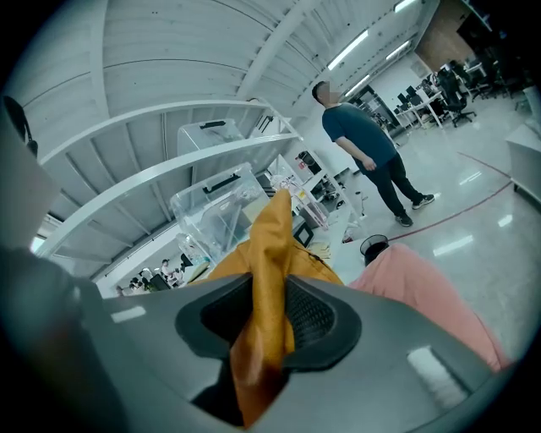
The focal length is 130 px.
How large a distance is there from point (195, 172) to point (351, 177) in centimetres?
460.3

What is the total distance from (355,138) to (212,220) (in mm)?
1291

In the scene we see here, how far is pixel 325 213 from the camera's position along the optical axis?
3.898ft

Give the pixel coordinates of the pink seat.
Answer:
[423,296]

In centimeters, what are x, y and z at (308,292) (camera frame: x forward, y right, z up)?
(7.6, 2.5, -5.4)

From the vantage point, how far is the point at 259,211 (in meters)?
0.622

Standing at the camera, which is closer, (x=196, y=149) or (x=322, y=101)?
(x=196, y=149)

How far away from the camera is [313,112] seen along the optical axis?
3.532 m

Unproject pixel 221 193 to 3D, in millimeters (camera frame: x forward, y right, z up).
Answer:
(529, -213, 81)

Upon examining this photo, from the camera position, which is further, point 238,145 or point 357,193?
point 357,193

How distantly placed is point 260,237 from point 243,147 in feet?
2.173

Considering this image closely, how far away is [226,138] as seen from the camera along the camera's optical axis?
2.482 feet

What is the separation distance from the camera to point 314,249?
84.7 cm

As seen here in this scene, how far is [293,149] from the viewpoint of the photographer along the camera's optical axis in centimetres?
427.6

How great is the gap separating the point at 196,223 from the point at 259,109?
1.204 meters

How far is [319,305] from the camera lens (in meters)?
0.064

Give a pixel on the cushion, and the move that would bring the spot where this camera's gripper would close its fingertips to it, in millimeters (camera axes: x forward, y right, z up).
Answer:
[270, 254], offset (3, 7, 16)

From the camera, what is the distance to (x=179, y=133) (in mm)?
592

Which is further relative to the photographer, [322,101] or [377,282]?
[322,101]
